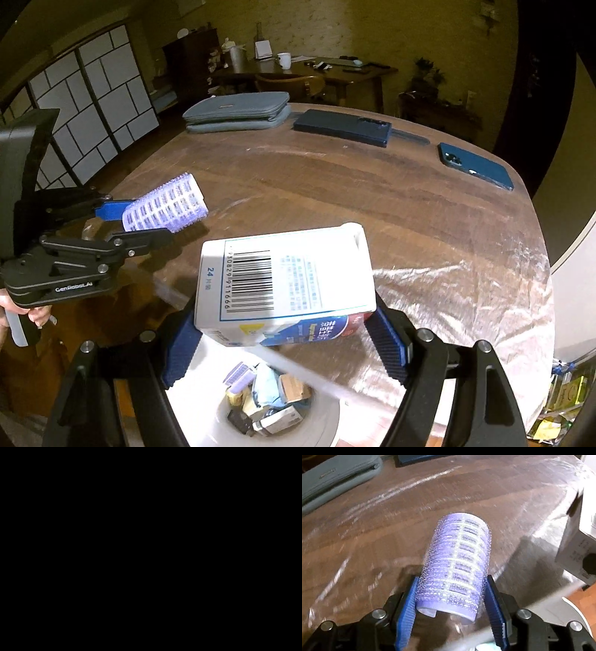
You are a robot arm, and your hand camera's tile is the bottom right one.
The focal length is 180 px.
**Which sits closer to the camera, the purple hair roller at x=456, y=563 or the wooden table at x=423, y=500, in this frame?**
The purple hair roller

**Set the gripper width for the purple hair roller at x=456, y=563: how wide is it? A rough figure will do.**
41 mm

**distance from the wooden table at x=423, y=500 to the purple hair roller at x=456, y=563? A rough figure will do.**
172 mm

